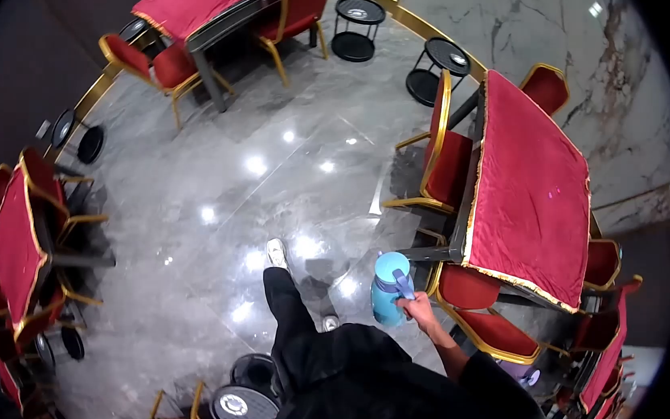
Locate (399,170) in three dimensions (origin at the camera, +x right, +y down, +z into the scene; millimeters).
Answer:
(417, -249, 1547)

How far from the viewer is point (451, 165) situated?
43.78 inches

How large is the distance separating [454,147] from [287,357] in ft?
3.753

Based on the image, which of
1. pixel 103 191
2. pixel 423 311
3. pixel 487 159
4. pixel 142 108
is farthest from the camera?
pixel 142 108

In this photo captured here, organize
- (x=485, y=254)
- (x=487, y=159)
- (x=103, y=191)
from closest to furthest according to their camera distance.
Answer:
1. (x=485, y=254)
2. (x=487, y=159)
3. (x=103, y=191)

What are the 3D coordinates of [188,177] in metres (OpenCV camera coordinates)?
(-0.908, -0.204, 1.338)

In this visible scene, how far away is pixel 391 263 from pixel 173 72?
147.3 centimetres

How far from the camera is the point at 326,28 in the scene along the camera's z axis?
66.86 inches

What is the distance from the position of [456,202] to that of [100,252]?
2373 millimetres

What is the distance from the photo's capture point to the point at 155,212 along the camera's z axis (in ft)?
4.102

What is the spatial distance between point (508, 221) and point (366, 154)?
3.185 ft

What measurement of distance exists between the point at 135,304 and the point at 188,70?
1462 millimetres

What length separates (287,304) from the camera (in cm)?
86.8

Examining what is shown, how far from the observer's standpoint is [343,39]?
1.600 metres

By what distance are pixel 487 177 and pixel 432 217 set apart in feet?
2.339

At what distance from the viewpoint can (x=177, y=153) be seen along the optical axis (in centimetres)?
135.3

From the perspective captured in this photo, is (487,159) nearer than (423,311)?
No

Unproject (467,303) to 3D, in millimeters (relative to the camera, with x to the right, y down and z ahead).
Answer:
(696, 484, 1086)

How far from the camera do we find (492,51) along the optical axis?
127.6 cm

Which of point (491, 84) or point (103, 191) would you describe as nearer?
point (491, 84)

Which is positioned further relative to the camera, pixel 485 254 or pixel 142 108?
pixel 142 108

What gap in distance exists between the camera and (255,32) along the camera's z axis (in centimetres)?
144.2

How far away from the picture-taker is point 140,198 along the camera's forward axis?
4.073 ft
